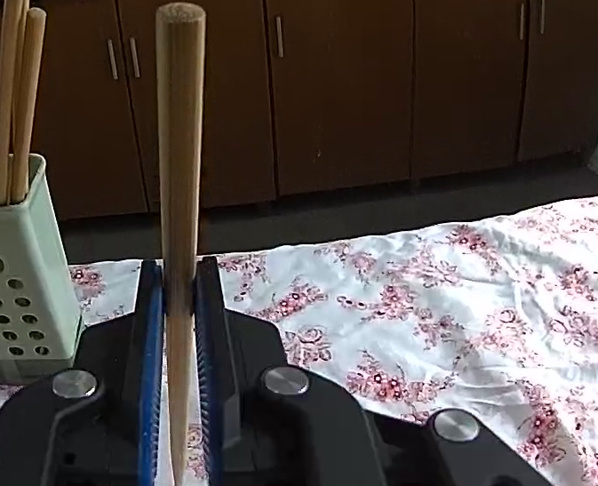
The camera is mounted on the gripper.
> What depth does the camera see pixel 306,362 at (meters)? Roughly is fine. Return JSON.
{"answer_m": 0.4}
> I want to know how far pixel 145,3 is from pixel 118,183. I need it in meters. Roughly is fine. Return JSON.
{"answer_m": 0.5}
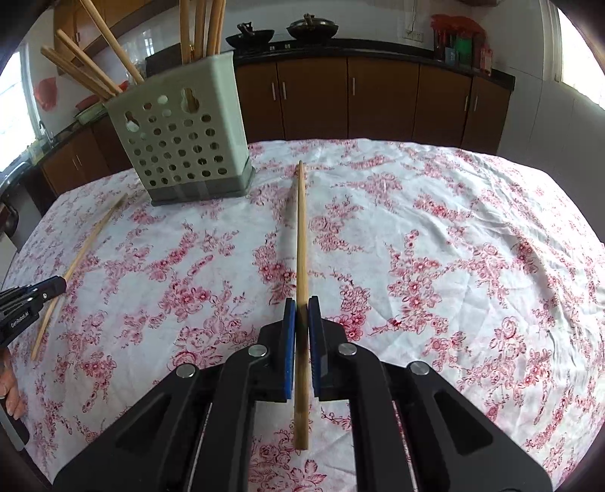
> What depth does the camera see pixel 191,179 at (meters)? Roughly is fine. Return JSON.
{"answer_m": 0.2}
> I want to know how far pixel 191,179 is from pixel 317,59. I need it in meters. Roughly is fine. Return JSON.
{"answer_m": 1.2}
